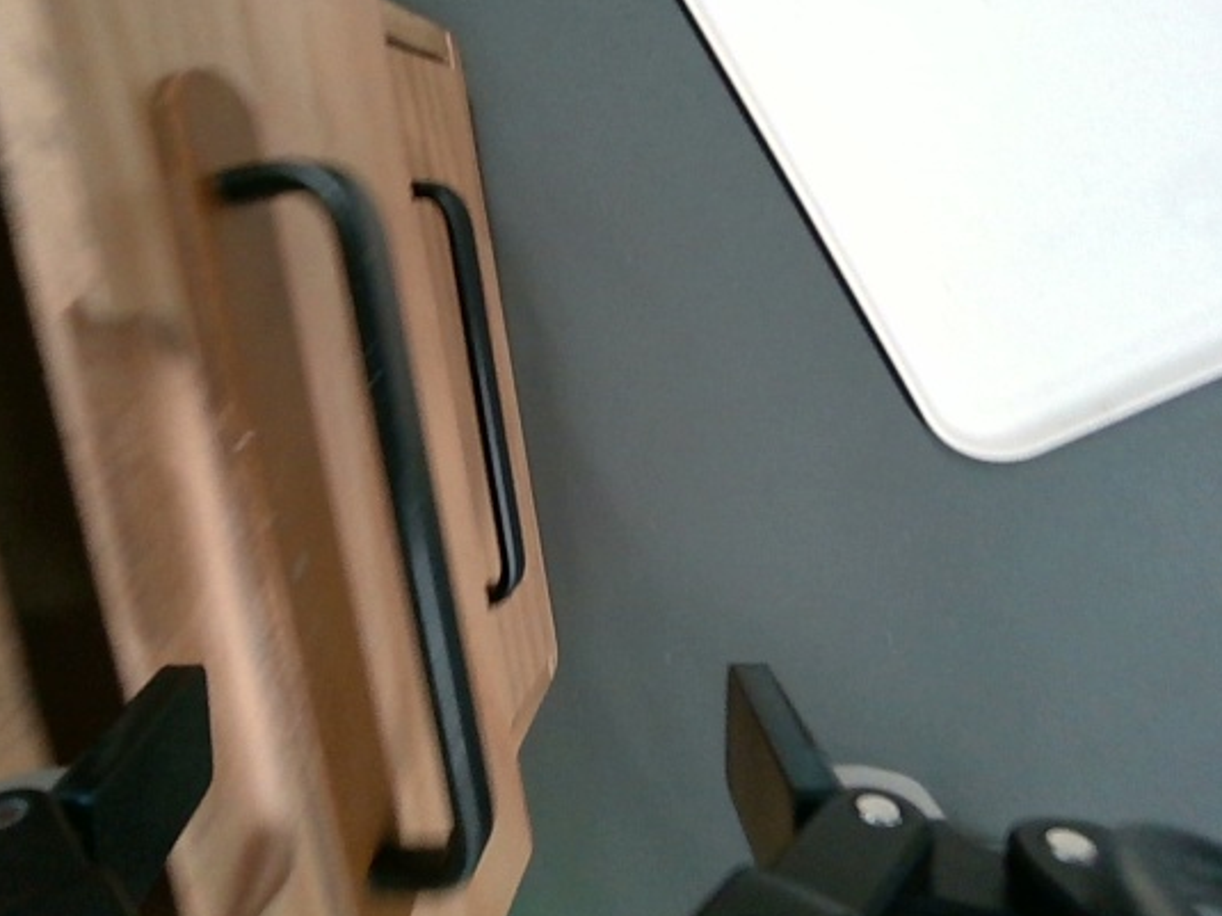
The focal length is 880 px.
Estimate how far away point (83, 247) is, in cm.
16.1
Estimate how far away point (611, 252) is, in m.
0.444
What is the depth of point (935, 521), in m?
0.423
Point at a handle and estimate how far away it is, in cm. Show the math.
Location: (428, 190)
Opposite edges: (439, 184), (514, 590)
Size in pixels = sqrt((514 - 439)^2 + (590 - 184)^2) = 413 px
Actual size: about 17.0 cm
Distance from the camera = focal length * actual size / size in pixels = 880 * 17.0 / 413 = 36.2 cm
